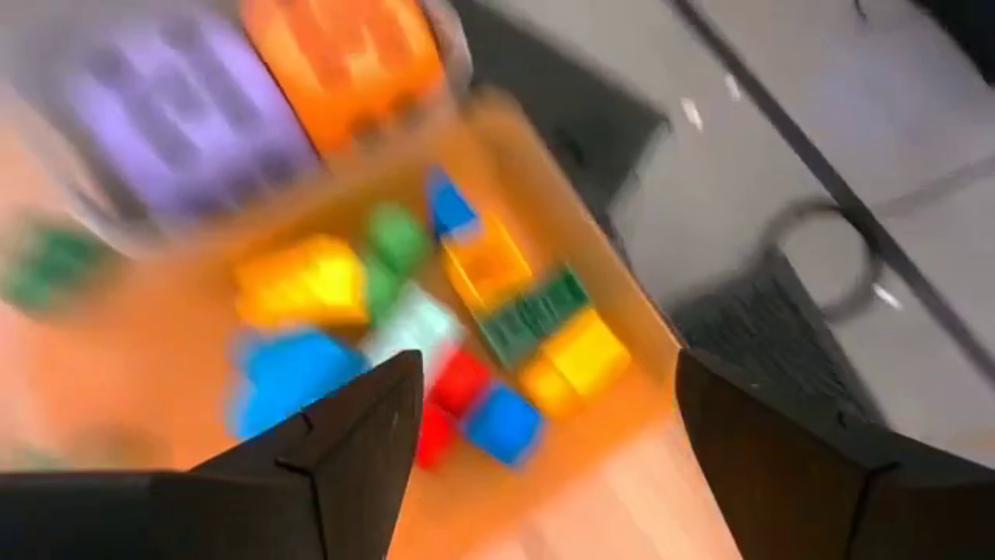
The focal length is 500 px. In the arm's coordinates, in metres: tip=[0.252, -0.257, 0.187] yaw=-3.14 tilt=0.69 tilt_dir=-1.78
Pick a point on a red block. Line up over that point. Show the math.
Red block: pixel (457, 391)
Spot straight below the gripper: (470, 413)
Gap right in the image ≈ -0.006 m
Gap up in the image ≈ 0.011 m
Image right, in the arm's axes = (cos(yaw), sin(yaw)) = (cos(-3.14), sin(-3.14)) = (-1.000, -0.002)
Image up, in the arm's axes = (-sin(yaw), cos(yaw)) = (0.002, -1.000)
Move = gap right × image right + gap up × image up = -0.006 × (-1.000, -0.002) + 0.011 × (0.002, -1.000) = (0.006, -0.011) m
Target = tip + move = (0.252, -0.257) + (0.006, -0.011) = (0.258, -0.268) m
Length of the move = √(0.006² + (-0.011)²) = 0.013 m
Lined up before moving (within 0.02 m)? 0.013 < 0.02, so yes
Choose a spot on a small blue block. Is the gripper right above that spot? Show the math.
Small blue block: pixel (502, 428)
Spot straight below the gripper: (470, 413)
Gap right in the image ≈ 0.014 m
Gap up in the image ≈ -0.008 m
Image right, in the arm's axes = (cos(yaw), sin(yaw)) = (cos(-3.14), sin(-3.14)) = (-1.000, -0.002)
Image up, in the arm's axes = (-sin(yaw), cos(yaw)) = (0.002, -1.000)
Move = gap right × image right + gap up × image up = 0.014 × (-1.000, -0.002) + (-0.008) × (0.002, -1.000) = (-0.014, 0.008) m
Target = tip + move = (0.252, -0.257) + (-0.014, 0.008) = (0.238, -0.249) m
Length of the move = √((-0.014)² + 0.008²) = 0.016 m
Lined up (within 0.02 m)? 0.016 < 0.02, so yes
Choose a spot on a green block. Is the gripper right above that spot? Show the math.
Green block: pixel (395, 232)
Spot straight below the gripper: (470, 413)
Gap right in the image ≈ -0.043 m
Gap up in the image ≈ 0.091 m
Image right, in the arm's axes = (cos(yaw), sin(yaw)) = (cos(-3.14), sin(-3.14)) = (-1.000, -0.002)
Image up, in the arm's axes = (-sin(yaw), cos(yaw)) = (0.002, -1.000)
Move = gap right × image right + gap up × image up = -0.043 × (-1.000, -0.002) + 0.091 × (0.002, -1.000) = (0.043, -0.091) m
Target = tip + move = (0.252, -0.257) + (0.043, -0.091) = (0.295, -0.348) m
Length of the move = √(0.043² + (-0.091)²) = 0.101 m
Lined up (within 0.02 m)? 0.101 ≥ 0.02, so no
